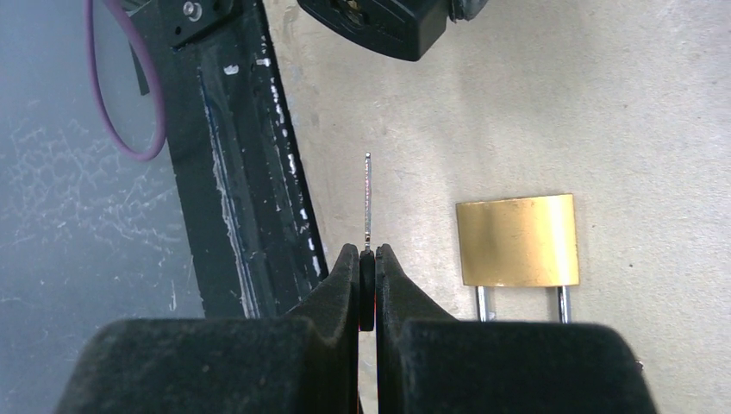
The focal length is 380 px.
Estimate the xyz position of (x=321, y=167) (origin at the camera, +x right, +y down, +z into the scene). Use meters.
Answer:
(-0.034, -0.030, 0.250)

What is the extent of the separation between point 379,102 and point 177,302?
9.01 inches

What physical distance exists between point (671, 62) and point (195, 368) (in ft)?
0.724

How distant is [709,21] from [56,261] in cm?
53.2

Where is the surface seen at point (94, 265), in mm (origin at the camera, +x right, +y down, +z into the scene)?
(-262, 49, 349)

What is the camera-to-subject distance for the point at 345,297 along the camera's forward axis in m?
0.091

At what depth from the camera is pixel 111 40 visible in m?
0.321

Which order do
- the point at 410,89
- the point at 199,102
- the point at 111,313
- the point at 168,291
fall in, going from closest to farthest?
1. the point at 410,89
2. the point at 199,102
3. the point at 168,291
4. the point at 111,313

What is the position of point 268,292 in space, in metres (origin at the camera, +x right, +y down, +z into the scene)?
(-0.074, 0.057, 0.267)

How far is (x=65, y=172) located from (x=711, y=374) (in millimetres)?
505

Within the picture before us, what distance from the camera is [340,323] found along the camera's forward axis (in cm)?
7.4

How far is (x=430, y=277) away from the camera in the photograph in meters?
0.223

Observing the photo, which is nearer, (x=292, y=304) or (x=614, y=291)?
(x=614, y=291)

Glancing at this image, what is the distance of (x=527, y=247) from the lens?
185 millimetres

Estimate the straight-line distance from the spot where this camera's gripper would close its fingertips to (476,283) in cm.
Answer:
7.7

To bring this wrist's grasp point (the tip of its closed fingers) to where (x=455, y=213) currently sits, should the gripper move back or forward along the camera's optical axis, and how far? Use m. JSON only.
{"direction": "forward", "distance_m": 0.065}

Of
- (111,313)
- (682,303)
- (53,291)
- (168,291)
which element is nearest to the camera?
(682,303)

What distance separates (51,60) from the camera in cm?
35.7

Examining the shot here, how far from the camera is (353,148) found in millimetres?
239

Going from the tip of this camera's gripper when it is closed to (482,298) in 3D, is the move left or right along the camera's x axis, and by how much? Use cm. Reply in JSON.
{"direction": "right", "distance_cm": 6.2}

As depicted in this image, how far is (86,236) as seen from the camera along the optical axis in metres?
0.351

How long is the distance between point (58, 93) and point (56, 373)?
286mm

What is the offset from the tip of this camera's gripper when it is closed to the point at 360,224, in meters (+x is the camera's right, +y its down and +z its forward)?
(-0.006, -0.008, 0.090)

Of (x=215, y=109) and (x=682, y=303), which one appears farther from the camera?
(x=215, y=109)

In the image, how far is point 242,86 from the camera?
0.269 m

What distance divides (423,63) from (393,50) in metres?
0.098

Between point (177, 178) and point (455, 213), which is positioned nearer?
point (455, 213)
